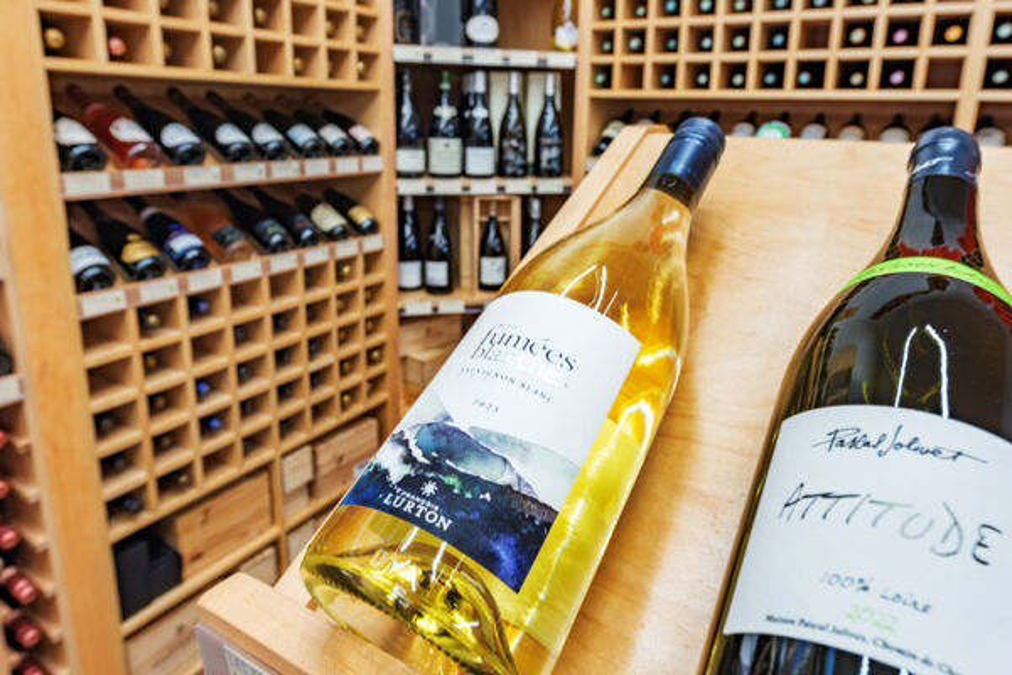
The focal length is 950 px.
From the lens, the wooden crate located at (221,523) is about 2.81 m away.
The wooden shelf located at (213,176) lies at a distance from the wooden crate located at (221,523) of about 1.03 m.
The camera's distance to the wooden shelf located at (213,176) comes out to 2.51 m.
